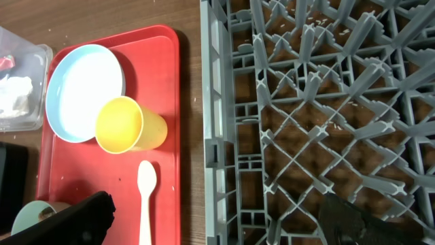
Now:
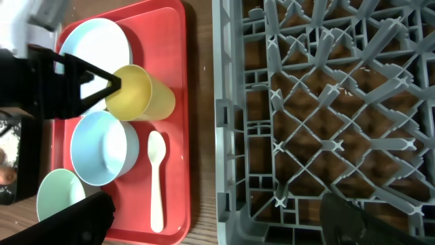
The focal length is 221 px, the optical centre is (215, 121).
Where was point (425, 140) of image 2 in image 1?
[415, 177]
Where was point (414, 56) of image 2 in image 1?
[399, 93]
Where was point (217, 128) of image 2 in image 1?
[206, 169]
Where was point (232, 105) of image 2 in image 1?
[222, 141]
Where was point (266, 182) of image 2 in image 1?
[258, 219]
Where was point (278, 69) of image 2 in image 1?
[268, 103]
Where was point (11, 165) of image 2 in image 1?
out of view
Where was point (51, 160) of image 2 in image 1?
[36, 191]
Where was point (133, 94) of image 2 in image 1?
[123, 126]
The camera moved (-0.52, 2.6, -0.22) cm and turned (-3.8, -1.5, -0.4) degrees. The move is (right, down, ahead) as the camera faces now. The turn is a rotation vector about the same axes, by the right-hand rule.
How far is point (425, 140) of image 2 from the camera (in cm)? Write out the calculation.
Match in image 1: (415, 177)
Lens distortion: small
With the camera's turn undone = (415, 177) rotated by (3.8, 1.5, 0.4) degrees = (422, 164)
Shift in y = 164 - 140 = 24 px
Pixels from centre = 164 - 121 = 43 px
Depth = (focal length * move down - pixels from centre * move ahead) / shift = (221 * 2.6 - 43 * (-0.22)) / 24 = (574.6 - (-9.46)) / 24 = 584.06 / 24 = 24.3 cm
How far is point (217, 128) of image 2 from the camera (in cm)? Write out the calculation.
Match in image 1: (206, 169)
Lens distortion: small
With the camera's turn undone = (206, 169) rotated by (3.8, 1.5, 0.4) degrees = (212, 154)
Shift in y = 154 - 128 = 26 px
Pixels from centre = 154 - 121 = 33 px
Depth = (focal length * move down - pixels from centre * move ahead) / shift = (221 * 2.6 - 33 * (-0.22)) / 26 = (574.6 - (-7.26)) / 26 = 581.86 / 26 = 22.4 cm
